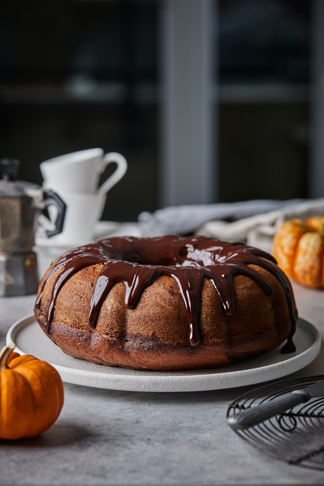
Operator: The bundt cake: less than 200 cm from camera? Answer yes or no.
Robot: yes
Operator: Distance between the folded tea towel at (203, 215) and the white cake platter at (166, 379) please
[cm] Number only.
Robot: 61.3
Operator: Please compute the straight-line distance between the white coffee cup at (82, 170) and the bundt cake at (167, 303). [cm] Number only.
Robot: 44.2
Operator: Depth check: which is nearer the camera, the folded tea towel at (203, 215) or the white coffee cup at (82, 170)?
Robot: white coffee cup
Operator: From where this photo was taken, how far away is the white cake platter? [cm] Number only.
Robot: 66.3
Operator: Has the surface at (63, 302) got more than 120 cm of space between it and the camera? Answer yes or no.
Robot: no
